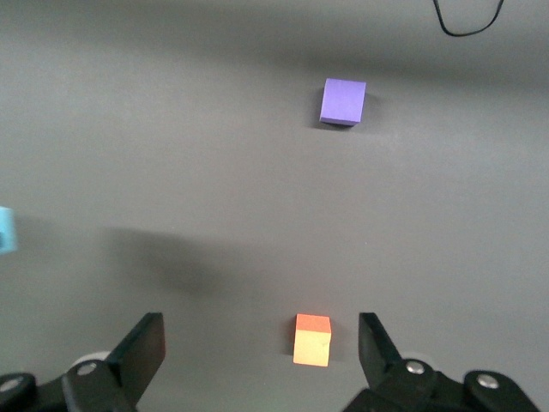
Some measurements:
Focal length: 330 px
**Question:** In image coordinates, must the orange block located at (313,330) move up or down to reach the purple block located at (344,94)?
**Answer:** up

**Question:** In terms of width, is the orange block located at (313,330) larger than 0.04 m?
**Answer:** yes

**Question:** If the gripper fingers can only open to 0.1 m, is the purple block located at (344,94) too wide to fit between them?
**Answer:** no

